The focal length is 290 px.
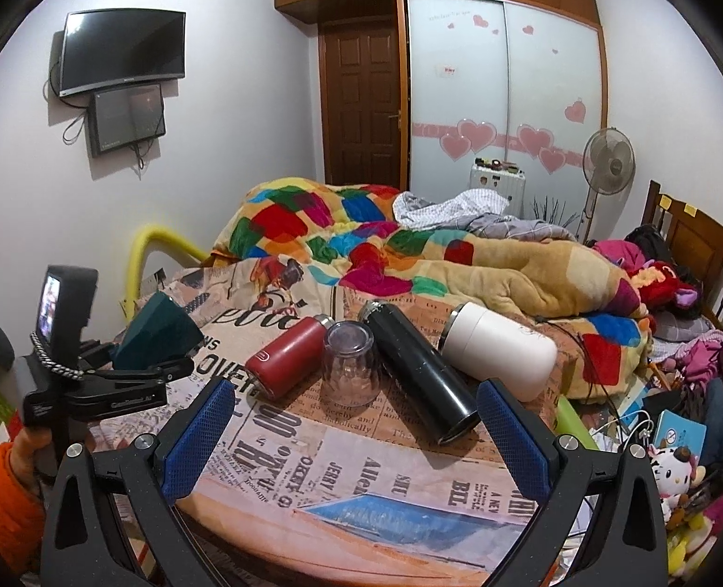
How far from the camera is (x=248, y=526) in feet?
0.657

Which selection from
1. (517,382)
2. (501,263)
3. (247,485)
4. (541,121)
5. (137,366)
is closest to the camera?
(137,366)

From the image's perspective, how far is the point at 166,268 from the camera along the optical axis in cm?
129.7

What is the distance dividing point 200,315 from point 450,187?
1.918 metres

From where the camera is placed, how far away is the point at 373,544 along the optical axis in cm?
19.1

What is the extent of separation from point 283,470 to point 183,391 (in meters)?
0.197

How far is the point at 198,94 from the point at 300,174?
1412mm

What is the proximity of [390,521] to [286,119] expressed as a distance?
2.654m

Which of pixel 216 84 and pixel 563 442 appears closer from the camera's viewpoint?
pixel 563 442

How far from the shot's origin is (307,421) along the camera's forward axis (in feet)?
1.010

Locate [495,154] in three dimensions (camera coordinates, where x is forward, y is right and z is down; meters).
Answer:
(1.743, 0.958, -0.992)

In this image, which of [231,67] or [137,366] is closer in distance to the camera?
[137,366]

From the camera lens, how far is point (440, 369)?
288 millimetres

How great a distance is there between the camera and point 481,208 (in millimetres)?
879

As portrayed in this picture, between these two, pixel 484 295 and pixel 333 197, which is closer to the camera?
pixel 484 295

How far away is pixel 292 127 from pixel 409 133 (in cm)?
108.0

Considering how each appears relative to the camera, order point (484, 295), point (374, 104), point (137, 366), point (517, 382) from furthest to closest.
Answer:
1. point (374, 104)
2. point (484, 295)
3. point (517, 382)
4. point (137, 366)

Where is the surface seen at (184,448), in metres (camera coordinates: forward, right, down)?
(0.067, -0.054, 0.048)

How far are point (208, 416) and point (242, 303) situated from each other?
0.630 metres

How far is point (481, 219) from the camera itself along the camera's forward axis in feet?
2.608

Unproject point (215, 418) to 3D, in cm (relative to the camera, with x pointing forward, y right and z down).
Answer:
(9.1, -5.4, 4.6)

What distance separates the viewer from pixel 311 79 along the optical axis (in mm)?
2278

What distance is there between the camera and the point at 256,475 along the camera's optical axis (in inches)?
9.84
